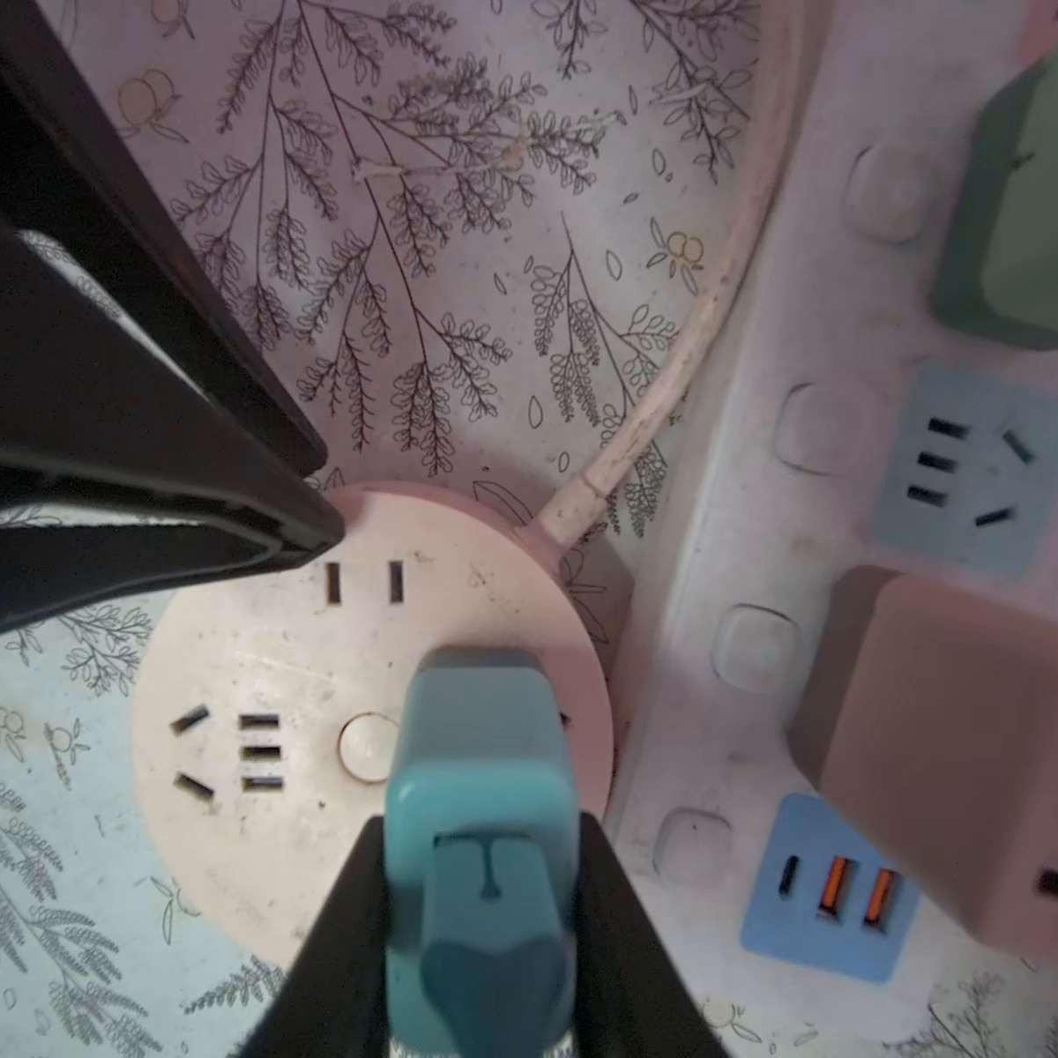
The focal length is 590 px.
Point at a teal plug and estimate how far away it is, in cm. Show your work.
Position in the image: (484, 806)
Endpoints: (385, 851), (579, 856)
Size in the image = sqrt((579 - 385)^2 + (856 - 851)^2) = 194 px
Physical size: about 2.5 cm
Distance = focal length * physical size / size in the image = 590 * 2.5 / 194 = 7.6 cm
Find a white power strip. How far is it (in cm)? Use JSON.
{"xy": [824, 346], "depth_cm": 11.3}
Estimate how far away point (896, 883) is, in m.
0.124
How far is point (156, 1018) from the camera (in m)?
0.161
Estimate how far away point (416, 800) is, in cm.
7.5
